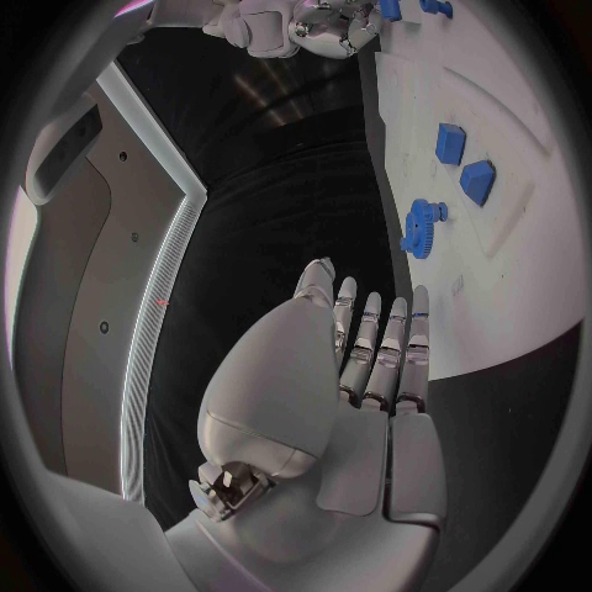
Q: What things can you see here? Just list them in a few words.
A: Robot hands, blue plastic pieces, white table, light strip
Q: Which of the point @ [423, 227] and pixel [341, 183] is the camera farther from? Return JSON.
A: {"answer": "pixel [341, 183]"}
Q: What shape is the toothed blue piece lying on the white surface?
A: It is round like a wheel, with teeth around its edge and a knob sticking out.
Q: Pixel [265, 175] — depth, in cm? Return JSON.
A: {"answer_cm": 114.4}
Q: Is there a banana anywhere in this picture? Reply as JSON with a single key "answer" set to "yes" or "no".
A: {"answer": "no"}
